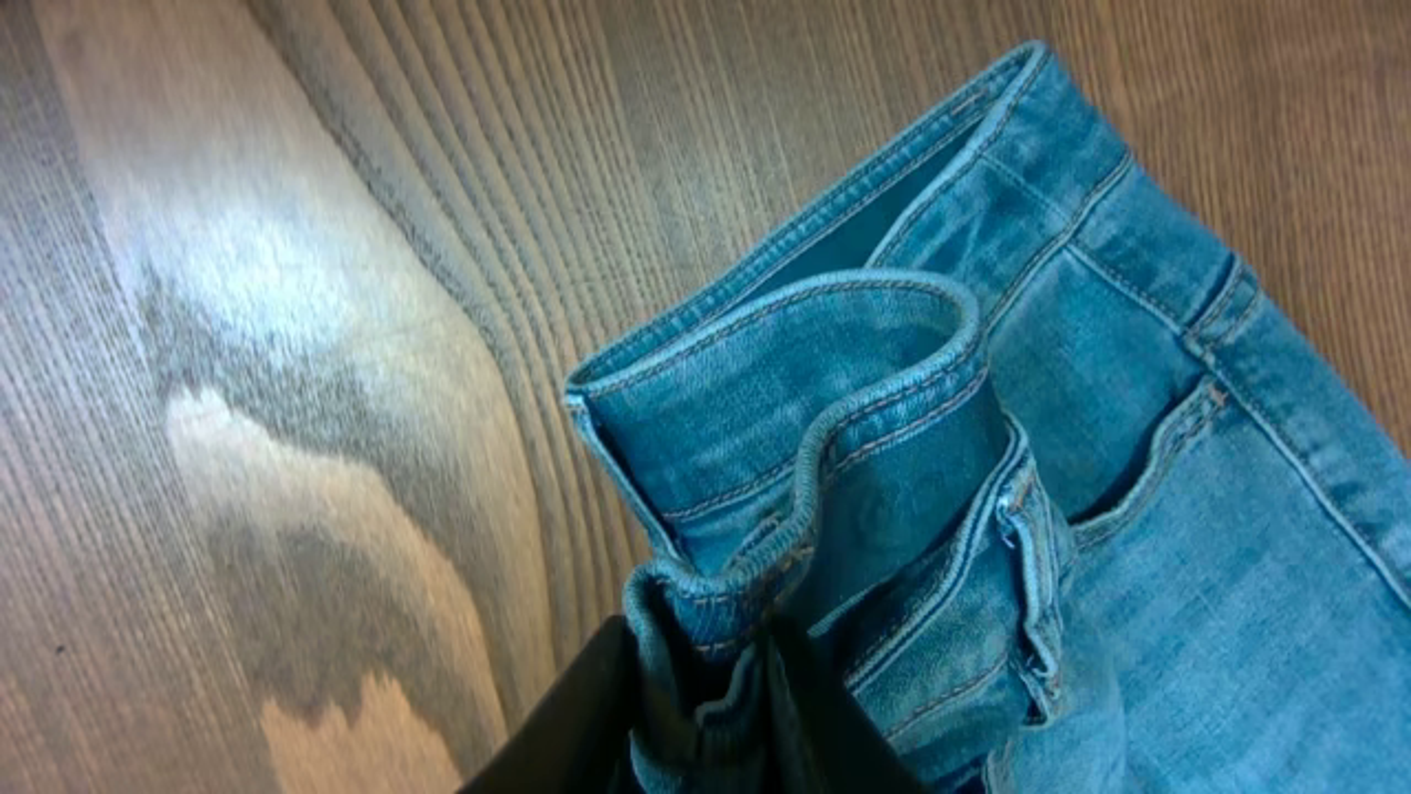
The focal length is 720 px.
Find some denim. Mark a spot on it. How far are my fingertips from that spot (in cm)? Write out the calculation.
Where the fingertips would meet: at (699, 652), depth ≈ 9.5 cm
Denim: at (1138, 587), depth ≈ 19.7 cm
Ahead = object depth - fingertip depth = 19.7 - 9.5 = 10.2 cm
Right of the fingertips ≈ 12.1 cm
Down from the fingertips ≈ 1.9 cm
Total distance = √(ahead² + right² + down²) = √(10.2² + 12.1² + 1.9²) = 15.9 cm
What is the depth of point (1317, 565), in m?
0.20
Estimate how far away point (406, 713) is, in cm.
21.5
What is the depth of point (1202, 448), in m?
0.20
